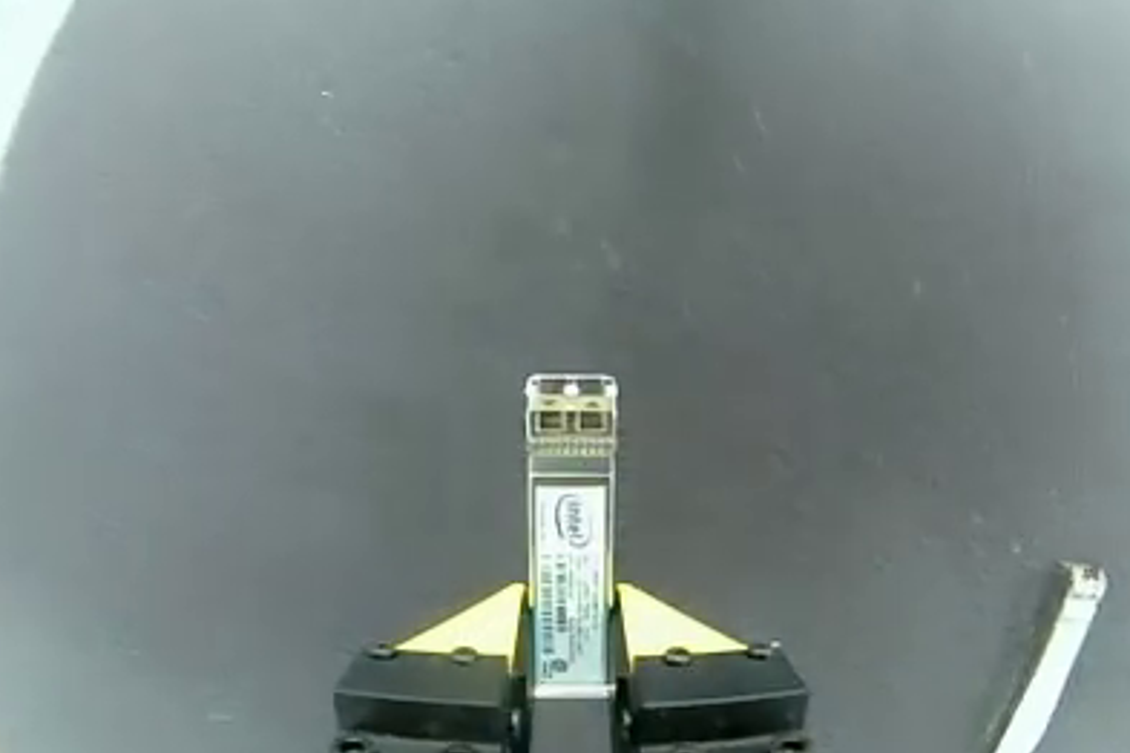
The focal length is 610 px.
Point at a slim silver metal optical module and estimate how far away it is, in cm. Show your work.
Pixel: (570, 406)
Opposite edges: (530, 536), (613, 536)
Apparent size = 613 − 530 = 83 px
Actual size ≈ 1.4 cm
Distance from the camera = focal length × actual size / apparent size = 610 × 1.4 / 83 = 10.3 cm
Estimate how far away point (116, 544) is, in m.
0.14
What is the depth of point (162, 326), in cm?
14.6
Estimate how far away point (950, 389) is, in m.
0.12
